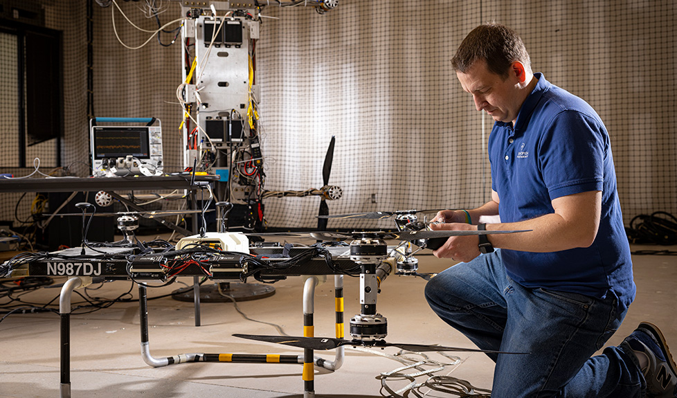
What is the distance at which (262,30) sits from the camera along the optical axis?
8.98m

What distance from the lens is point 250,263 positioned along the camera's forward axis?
6.02ft

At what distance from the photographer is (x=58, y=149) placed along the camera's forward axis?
361 inches

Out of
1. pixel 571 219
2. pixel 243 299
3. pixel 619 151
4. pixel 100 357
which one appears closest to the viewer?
pixel 571 219

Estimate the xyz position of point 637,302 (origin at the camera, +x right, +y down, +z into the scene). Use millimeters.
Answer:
(1909, 664, 3875)

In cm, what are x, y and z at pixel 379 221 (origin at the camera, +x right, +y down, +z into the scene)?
(58, 32, 852)

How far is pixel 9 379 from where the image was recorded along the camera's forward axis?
251 centimetres

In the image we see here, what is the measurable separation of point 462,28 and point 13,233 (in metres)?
6.10

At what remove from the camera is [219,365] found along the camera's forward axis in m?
2.69

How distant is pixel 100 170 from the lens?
13.4 ft

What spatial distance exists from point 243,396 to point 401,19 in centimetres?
714

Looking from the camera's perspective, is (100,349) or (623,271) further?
(100,349)

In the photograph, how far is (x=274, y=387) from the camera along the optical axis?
238cm

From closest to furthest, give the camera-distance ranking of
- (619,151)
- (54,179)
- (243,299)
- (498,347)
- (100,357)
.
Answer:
(498,347) < (100,357) < (54,179) < (243,299) < (619,151)

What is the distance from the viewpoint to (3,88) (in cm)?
822

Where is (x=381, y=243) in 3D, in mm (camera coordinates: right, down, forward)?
(112, 118, 1596)

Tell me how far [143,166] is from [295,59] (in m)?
5.07

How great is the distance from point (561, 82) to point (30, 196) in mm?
7489

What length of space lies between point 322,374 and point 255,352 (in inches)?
18.2

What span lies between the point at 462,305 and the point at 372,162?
6.60m

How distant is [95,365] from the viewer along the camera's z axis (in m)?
2.71

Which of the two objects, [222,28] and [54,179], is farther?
[222,28]

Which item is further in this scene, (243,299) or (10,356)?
(243,299)
